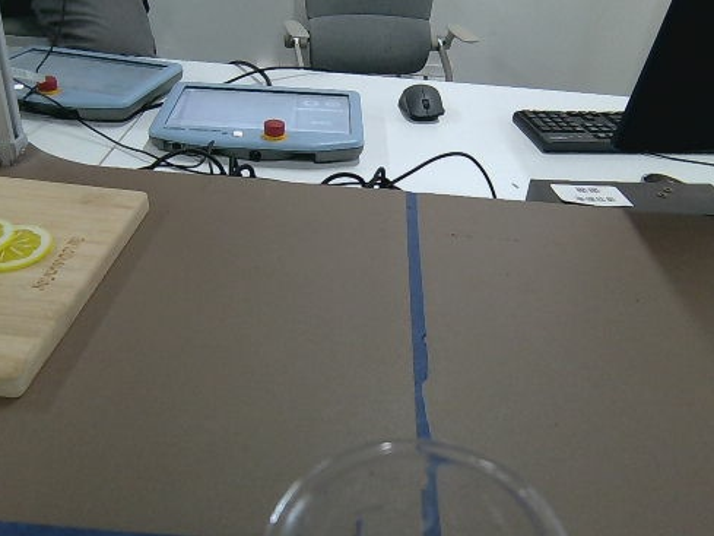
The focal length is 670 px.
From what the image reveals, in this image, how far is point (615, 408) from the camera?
42.7 cm

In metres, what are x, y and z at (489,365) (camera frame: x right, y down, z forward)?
(0.089, 0.065, 0.451)

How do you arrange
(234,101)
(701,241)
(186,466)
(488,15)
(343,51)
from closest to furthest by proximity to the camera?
(186,466), (701,241), (234,101), (343,51), (488,15)

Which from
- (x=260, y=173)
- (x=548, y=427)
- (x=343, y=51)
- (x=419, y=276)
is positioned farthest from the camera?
(x=343, y=51)

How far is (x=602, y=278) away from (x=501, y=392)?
178 mm

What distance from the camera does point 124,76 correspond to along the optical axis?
1089 millimetres

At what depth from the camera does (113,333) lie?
0.446m

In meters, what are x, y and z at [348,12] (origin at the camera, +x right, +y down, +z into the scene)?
(-0.029, -0.826, 2.196)

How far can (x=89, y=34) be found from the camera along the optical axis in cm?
134.2

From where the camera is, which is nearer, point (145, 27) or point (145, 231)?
point (145, 231)

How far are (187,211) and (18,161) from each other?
17.3cm

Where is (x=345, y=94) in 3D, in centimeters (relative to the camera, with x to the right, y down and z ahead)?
(-1.9, -27.9, 108.7)

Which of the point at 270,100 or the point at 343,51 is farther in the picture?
the point at 343,51

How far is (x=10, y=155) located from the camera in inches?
24.13

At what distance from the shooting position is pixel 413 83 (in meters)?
1.268

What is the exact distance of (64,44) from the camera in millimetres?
1370

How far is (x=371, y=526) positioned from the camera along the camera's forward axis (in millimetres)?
317

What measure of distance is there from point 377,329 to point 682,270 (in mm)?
283

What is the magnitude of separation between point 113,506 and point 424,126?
861 millimetres

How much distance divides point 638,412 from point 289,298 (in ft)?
0.808

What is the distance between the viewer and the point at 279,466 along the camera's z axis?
1.198 feet

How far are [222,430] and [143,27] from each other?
1.243 m

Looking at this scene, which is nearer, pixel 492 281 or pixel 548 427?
pixel 548 427
